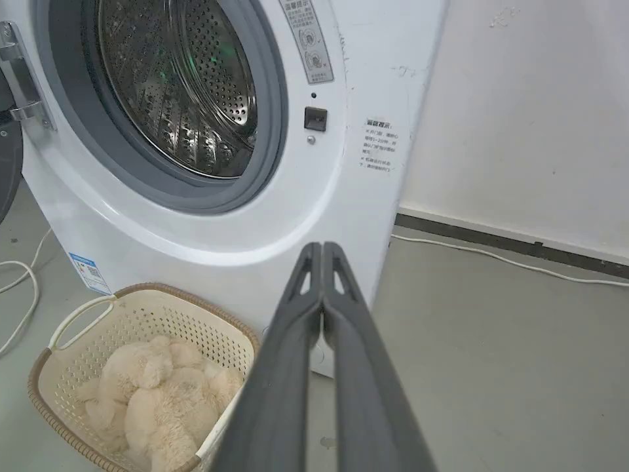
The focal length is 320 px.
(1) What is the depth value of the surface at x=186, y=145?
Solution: 52 cm
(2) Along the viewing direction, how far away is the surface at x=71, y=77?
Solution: 42 cm
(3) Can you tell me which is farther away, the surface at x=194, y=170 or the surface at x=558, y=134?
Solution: the surface at x=558, y=134
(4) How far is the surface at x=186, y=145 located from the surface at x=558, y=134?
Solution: 77 cm
